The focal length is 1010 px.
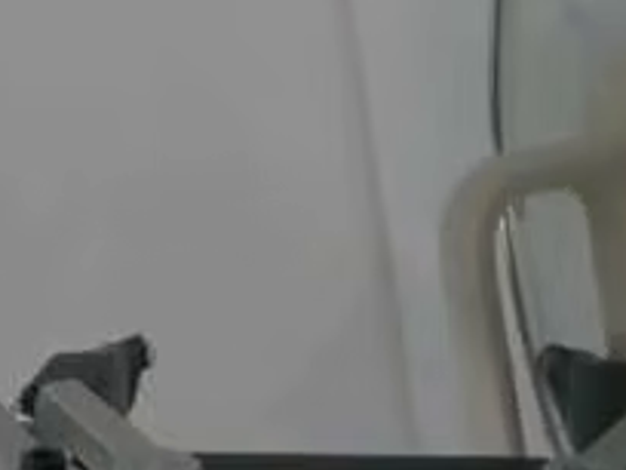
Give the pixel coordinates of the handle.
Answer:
(504,296)

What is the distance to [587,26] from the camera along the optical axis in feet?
0.90

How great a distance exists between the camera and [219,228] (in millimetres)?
524

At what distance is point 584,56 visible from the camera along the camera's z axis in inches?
11.05

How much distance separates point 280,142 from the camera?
0.52m

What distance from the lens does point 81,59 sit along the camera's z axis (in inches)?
19.74

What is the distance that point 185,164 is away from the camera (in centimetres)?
51.7

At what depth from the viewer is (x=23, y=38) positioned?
19.51 inches
